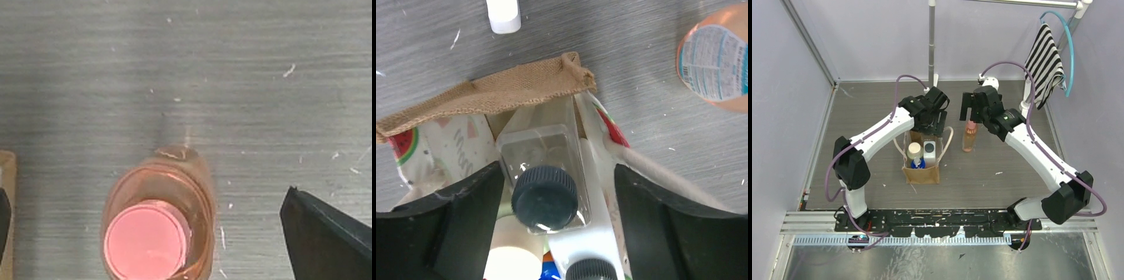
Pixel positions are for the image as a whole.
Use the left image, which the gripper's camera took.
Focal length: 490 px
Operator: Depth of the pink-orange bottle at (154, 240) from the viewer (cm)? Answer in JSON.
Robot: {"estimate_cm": 18.2}
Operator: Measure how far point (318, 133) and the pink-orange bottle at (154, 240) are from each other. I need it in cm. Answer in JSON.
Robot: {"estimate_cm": 23.0}
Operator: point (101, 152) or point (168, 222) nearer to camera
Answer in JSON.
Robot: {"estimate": "point (168, 222)"}
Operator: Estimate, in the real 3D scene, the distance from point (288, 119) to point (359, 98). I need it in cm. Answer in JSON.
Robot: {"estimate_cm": 5.4}
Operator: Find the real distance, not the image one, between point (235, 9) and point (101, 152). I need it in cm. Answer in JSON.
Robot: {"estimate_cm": 15.4}
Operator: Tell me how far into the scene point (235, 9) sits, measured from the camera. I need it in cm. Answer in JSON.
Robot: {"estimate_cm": 39.0}
